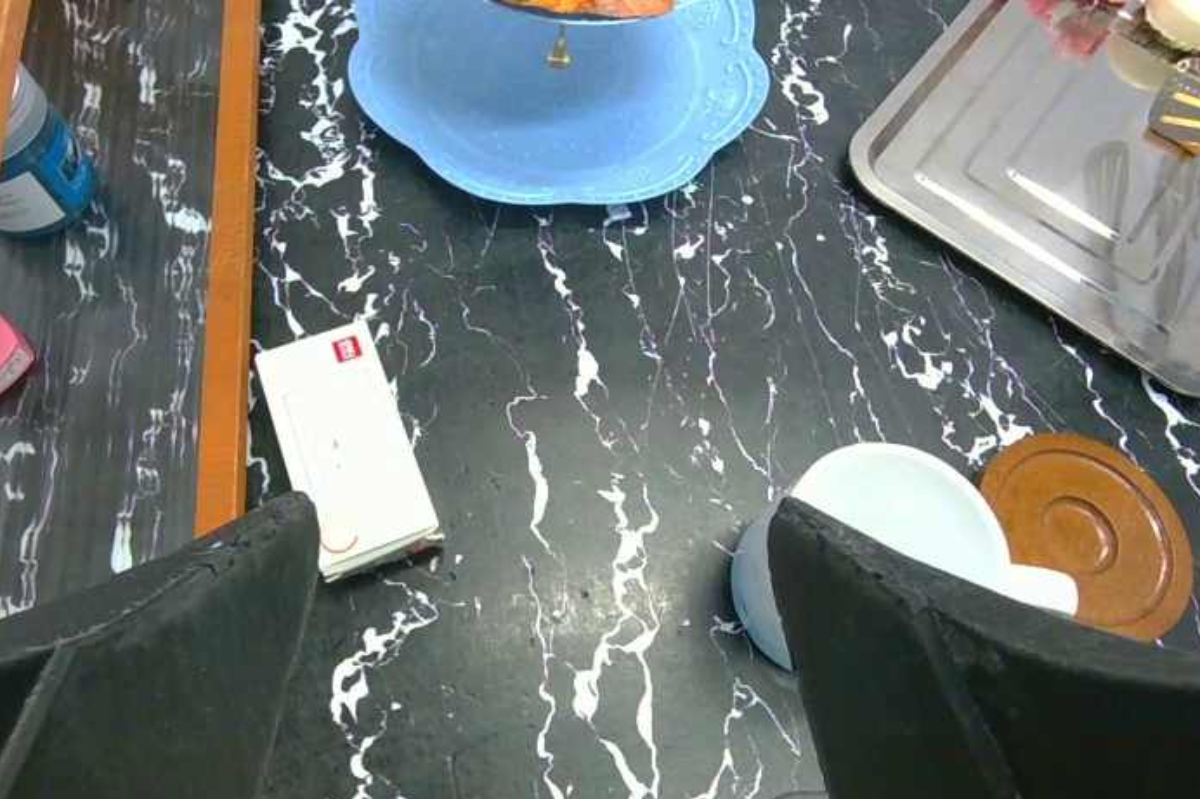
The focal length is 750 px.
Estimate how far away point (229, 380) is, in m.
0.358
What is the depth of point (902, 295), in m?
0.431
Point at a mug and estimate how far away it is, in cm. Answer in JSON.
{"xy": [890, 520], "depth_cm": 29.4}
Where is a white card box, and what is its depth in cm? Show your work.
Position in the image: (344, 448)
Endpoints: (287, 469), (404, 430)
Apparent span = √((404 - 287)² + (469 - 430)²) = 123 px
Actual span ≈ 5.4 cm
Distance = focal length · actual span / apparent span = 750 · 5.4 / 123 = 32.9 cm
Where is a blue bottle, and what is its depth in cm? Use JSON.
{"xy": [37, 156], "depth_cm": 35.8}
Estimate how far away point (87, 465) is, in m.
0.362
